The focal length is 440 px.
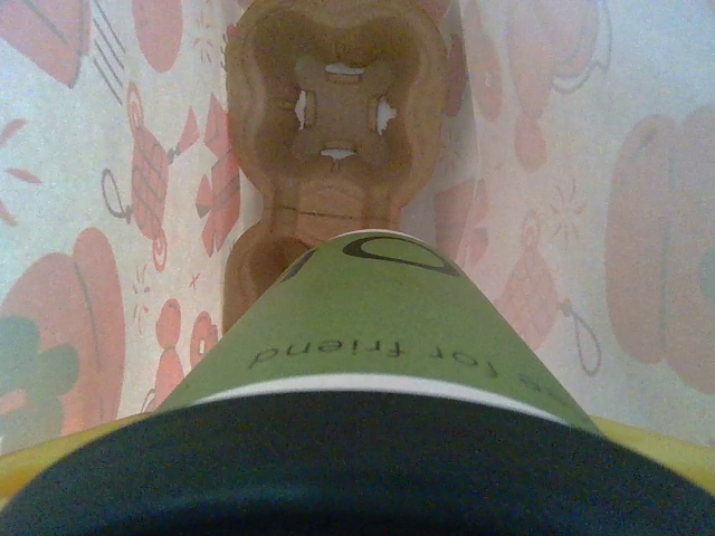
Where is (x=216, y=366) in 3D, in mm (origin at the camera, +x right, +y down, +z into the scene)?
(-20, 14, 63)

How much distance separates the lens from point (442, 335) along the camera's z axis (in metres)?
0.064

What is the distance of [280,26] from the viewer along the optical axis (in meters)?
0.210

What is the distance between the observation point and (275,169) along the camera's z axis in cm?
23.4

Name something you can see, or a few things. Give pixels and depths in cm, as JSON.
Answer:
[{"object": "takeout coffee", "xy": [370, 324], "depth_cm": 6.4}]

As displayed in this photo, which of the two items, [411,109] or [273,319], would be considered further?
[411,109]

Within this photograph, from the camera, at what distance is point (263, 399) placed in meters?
0.051

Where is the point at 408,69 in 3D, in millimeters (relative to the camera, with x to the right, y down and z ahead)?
(28, -100, 220)

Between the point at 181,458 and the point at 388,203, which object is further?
the point at 388,203

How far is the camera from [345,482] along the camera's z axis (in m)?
0.041

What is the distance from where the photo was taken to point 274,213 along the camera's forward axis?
0.231m

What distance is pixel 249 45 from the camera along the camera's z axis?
208 mm

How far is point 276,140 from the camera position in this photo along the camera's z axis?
237 millimetres

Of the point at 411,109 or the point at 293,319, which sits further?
the point at 411,109

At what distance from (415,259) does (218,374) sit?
4.9 cm

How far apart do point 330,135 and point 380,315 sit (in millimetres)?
209

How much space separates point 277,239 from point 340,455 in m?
0.194
